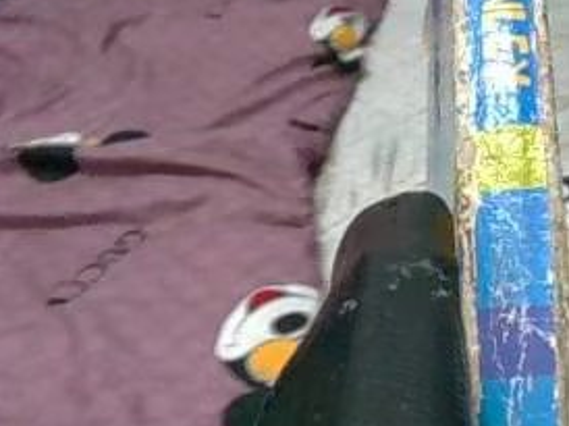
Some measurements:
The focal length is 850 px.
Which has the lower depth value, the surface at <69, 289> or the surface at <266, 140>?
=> The surface at <69, 289>.
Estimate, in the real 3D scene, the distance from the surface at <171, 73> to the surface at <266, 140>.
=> 18.6 centimetres.
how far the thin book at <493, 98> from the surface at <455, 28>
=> 1.1 centimetres.
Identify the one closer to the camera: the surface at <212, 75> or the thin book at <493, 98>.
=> The thin book at <493, 98>.
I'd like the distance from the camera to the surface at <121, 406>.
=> 55.1 centimetres.
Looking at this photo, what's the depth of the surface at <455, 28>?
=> 8.4 centimetres.
